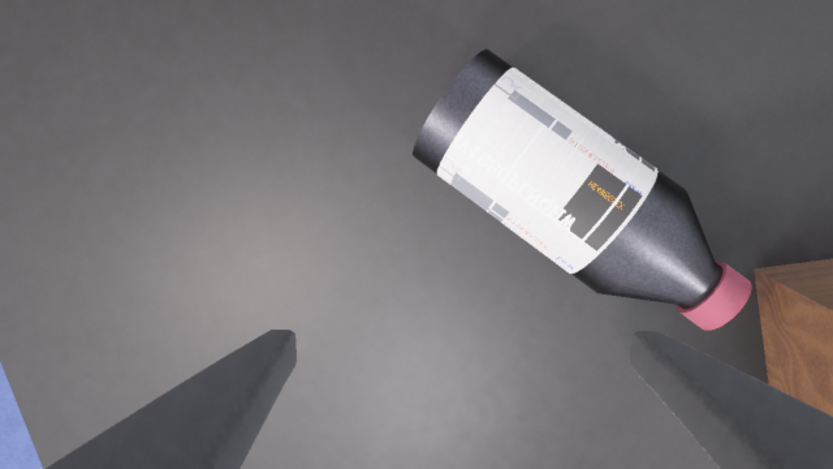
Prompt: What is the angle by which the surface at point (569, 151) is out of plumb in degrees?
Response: 63

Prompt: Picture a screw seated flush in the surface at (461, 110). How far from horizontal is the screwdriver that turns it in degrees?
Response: 87

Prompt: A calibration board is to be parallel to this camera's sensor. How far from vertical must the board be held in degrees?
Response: 74

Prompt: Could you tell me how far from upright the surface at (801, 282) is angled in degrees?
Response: 0

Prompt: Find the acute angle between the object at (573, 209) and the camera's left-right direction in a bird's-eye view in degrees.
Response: 36

